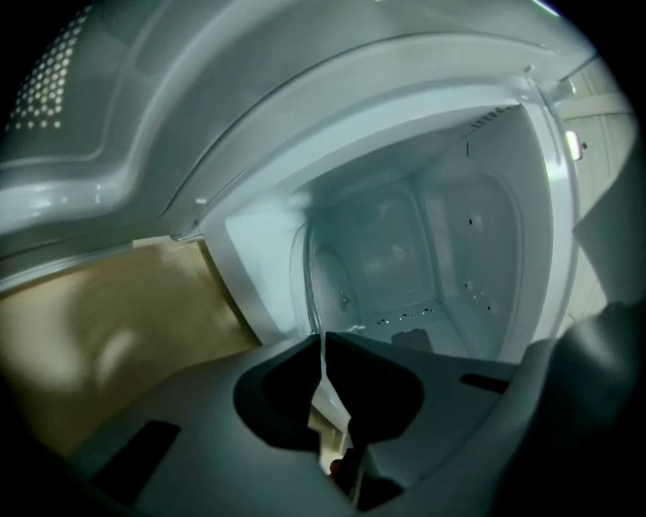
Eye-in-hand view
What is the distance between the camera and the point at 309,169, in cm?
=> about 7.2 cm
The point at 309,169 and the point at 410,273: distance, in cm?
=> about 31.0 cm
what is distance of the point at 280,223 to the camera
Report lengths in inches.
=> about 5.6 in
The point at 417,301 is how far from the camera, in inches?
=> about 12.1 in
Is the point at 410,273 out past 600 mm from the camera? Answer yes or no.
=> no
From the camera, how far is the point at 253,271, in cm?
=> about 9.7 cm
